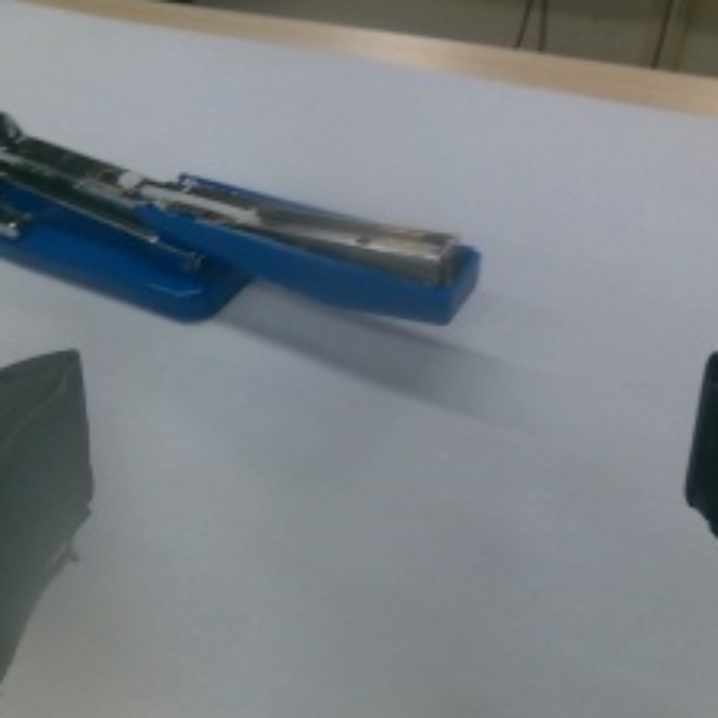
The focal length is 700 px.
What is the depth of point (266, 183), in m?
0.30
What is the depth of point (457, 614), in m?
0.15
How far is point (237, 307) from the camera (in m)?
0.24
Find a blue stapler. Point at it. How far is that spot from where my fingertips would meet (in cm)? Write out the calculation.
Where the fingertips would meet: pixel (379, 374), depth ≈ 11.2 cm
Blue stapler: pixel (164, 244), depth ≈ 23.6 cm
Forward = object depth - fingertip depth = 23.6 - 11.2 = 12.4 cm
Right of the fingertips ≈ -6.3 cm
Down from the fingertips ≈ -3.7 cm
Distance = sqrt(forward^2 + right^2 + down^2) = sqrt(12.4^2 + (-6.3)^2 + (-3.7)^2) = 14.4 cm
